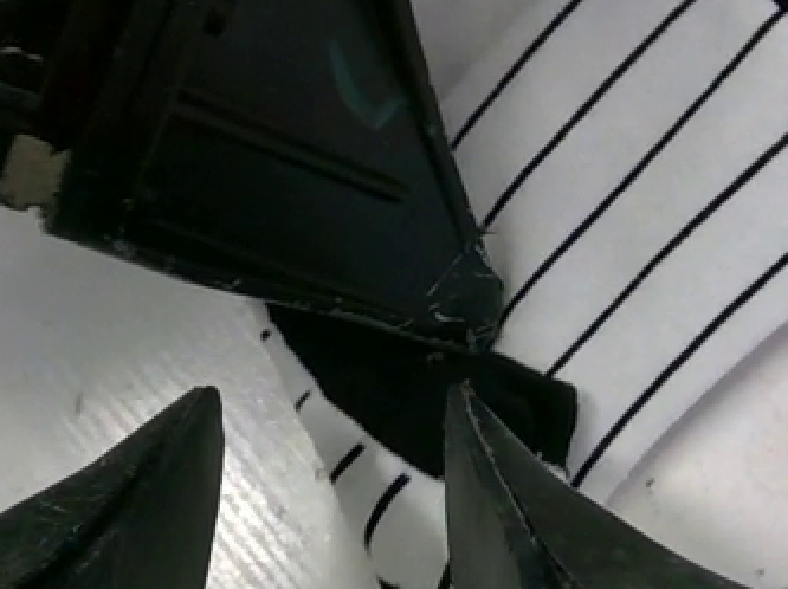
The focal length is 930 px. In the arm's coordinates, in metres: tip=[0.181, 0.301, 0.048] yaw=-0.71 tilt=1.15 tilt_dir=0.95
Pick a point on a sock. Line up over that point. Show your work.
Sock: at (739, 86)
Spot straight below the gripper: (374, 440)
Error right in the picture ~ 0.076 m
Error up in the picture ~ 0.072 m
Picture right, in the arm's axes = (cos(yaw), sin(yaw)) = (cos(-0.71), sin(-0.71)) = (0.758, -0.652)
Picture up, in the arm's axes = (-sin(yaw), cos(yaw)) = (0.652, 0.758)
Move = error right * picture right + error up * picture up = 0.076 * (0.758, -0.652) + 0.072 * (0.652, 0.758) = (0.105, 0.005) m
Goal = tip + move = (0.181, 0.301) + (0.105, 0.005) = (0.286, 0.306) m
Distance to move = sqrt(0.105**2 + 0.005**2) = 0.105 m
Lined up before the move (within 0.02 m)? 0.105 >= 0.02, so no
